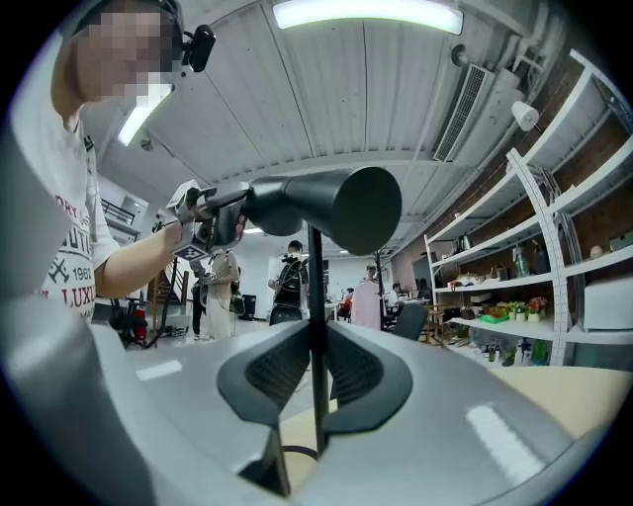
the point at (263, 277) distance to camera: 470 centimeters
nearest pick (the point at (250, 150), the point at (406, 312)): The point at (406, 312)
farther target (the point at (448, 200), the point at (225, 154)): The point at (448, 200)
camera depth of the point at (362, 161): 178 centimeters
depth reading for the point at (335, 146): 178 centimeters
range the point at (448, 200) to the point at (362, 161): 190 centimeters
